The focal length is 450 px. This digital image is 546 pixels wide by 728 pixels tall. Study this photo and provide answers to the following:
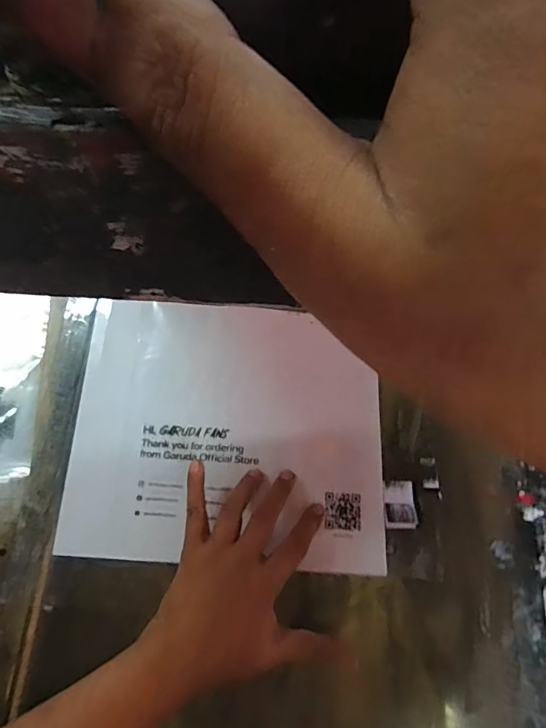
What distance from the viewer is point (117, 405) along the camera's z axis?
44.7cm

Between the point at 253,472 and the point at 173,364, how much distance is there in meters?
0.136

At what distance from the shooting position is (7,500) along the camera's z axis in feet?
1.358

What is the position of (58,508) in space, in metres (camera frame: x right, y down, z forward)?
(-0.201, 0.136, 0.415)

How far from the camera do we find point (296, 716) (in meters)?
0.471

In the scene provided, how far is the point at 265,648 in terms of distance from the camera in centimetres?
35.4

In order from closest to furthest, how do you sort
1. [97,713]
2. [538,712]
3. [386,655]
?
[97,713]
[538,712]
[386,655]

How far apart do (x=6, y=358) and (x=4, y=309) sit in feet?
0.177

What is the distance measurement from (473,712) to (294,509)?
0.676 ft

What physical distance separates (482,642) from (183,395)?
13.21 inches

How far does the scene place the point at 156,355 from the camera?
462 mm

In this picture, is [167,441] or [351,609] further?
[351,609]

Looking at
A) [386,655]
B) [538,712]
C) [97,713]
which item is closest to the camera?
[97,713]

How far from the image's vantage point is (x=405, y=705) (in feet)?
1.514

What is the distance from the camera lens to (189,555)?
37.1 cm

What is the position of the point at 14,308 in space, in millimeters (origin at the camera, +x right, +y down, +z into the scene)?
(-277, -59, 469)

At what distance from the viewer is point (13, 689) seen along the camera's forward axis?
37.1 cm

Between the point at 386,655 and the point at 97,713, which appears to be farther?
the point at 386,655

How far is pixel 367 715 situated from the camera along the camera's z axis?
0.466 metres

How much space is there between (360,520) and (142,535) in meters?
0.198

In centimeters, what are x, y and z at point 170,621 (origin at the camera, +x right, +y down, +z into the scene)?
(-8.0, 20.0, 35.1)

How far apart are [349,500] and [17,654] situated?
0.315 meters

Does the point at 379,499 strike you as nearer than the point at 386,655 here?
Yes
